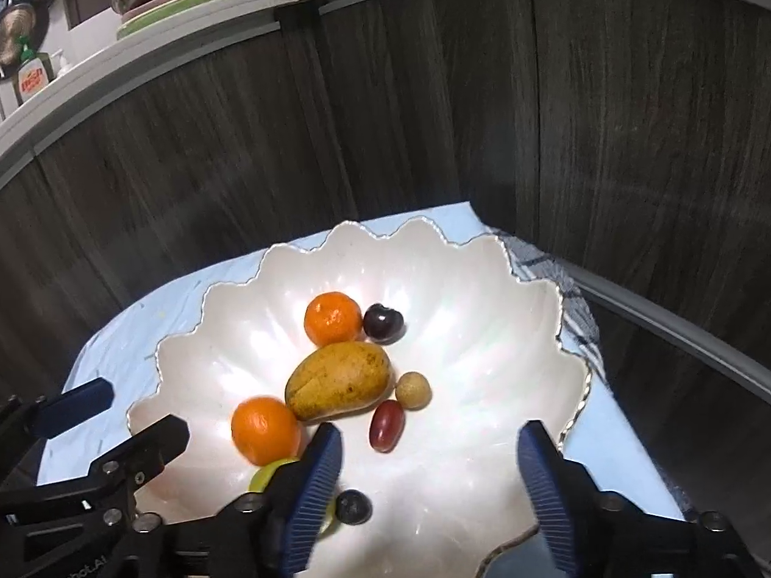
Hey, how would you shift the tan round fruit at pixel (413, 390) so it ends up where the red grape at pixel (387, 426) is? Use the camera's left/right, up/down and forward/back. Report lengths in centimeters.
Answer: left: 1.5 cm; down: 2.0 cm; back: 1.0 cm
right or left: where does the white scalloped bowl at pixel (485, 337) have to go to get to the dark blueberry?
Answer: left
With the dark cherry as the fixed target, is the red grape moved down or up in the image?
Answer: up
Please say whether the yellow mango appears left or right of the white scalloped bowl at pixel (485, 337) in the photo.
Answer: left
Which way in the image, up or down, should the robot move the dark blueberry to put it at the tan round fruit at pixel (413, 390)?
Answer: up
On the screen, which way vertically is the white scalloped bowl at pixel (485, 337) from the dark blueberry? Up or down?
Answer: up
